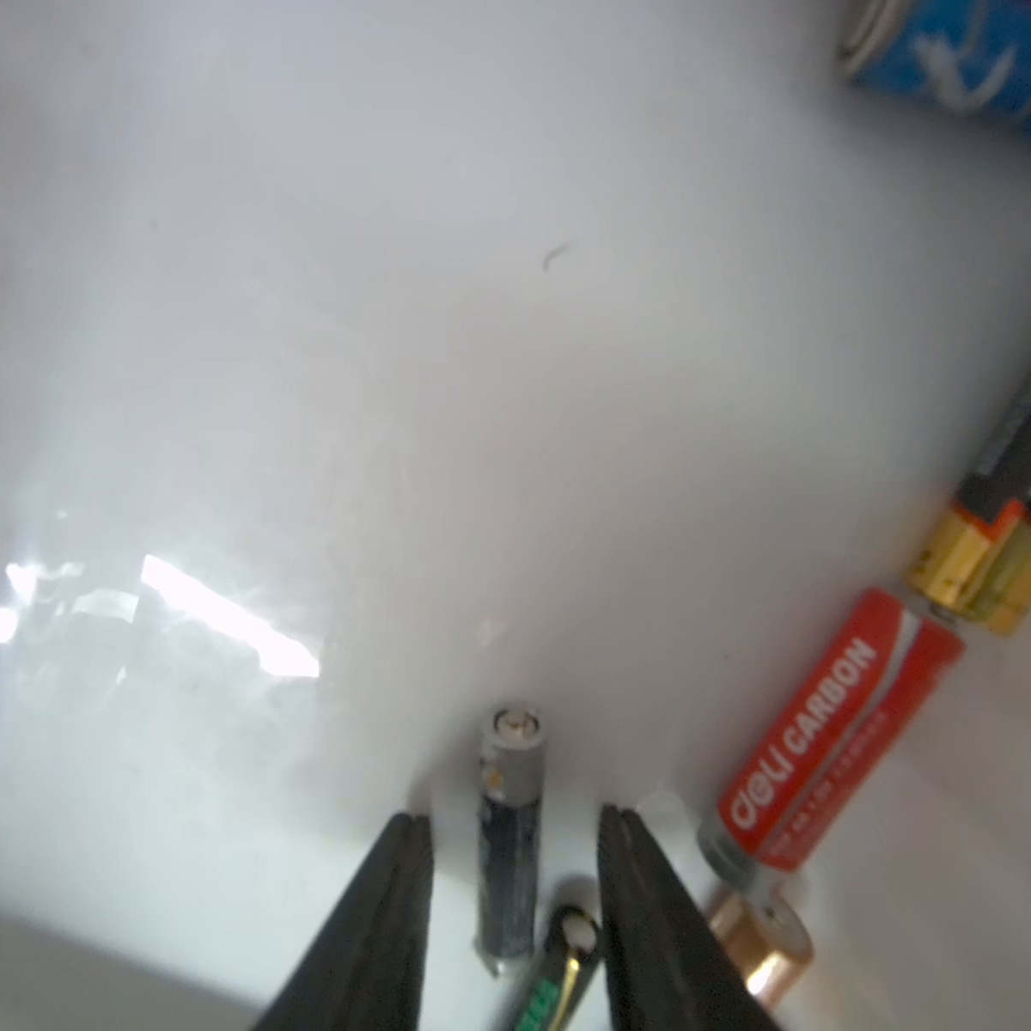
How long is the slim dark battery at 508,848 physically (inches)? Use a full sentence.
Based on the photo, the length of the slim dark battery at 508,848 is estimated at 1.8 inches.
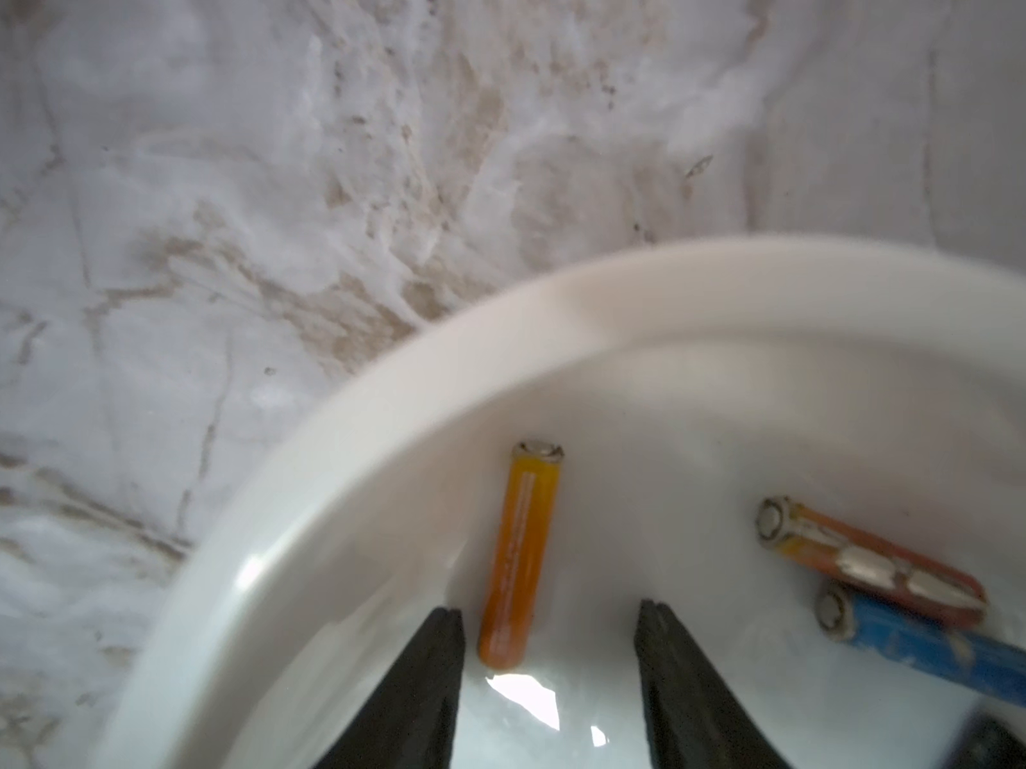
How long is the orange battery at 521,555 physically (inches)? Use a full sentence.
Based on the photo, the length of the orange battery at 521,555 is estimated at 1.9 inches.
